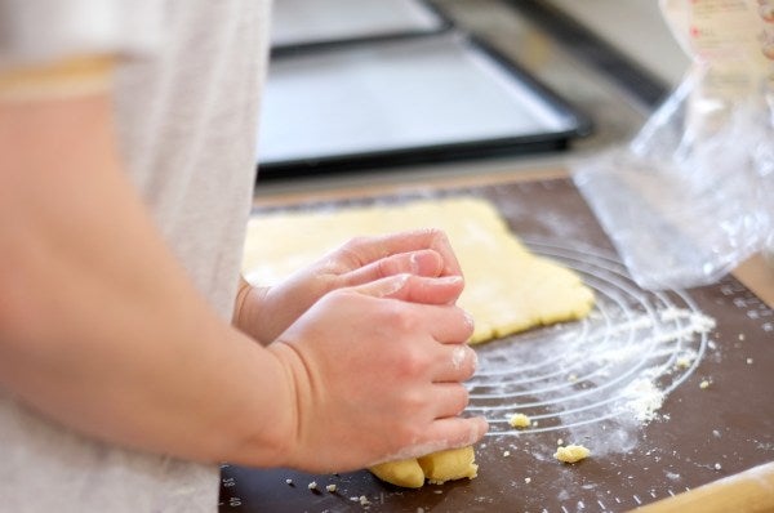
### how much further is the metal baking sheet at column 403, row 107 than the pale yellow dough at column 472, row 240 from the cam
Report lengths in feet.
by 1.2 ft

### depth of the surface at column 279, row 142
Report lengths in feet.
Looks like 5.7 ft.

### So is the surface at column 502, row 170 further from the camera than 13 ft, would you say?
no

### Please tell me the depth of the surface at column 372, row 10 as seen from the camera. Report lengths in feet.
7.4 ft.

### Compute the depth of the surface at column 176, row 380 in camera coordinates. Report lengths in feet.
Estimated at 3.2 ft.

